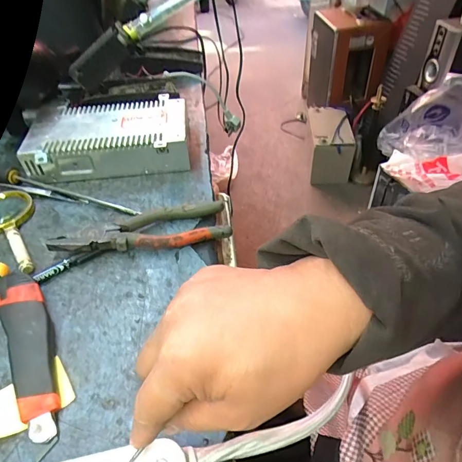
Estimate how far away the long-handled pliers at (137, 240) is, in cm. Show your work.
Edges: (50, 250), (226, 224)
True size across the line of sight ≈ 19.8 cm
Size in the image = sqrt((226 - 50)^2 + (250 - 224)^2) = 178 px
Focal length ≈ 380 px
Depth = focal length * true size / size in the image = 380 * 19.8 / 178 = 42.3 cm
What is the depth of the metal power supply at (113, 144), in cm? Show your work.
Edges: (16, 153), (188, 137)
True size across the line of sight ≈ 24.4 cm
Size in the image = sqrt((188 - 16)^2 + (153 - 137)^2) = 173 px
Depth = focal length * true size / size in the image = 380 * 24.4 / 173 = 53.6 cm
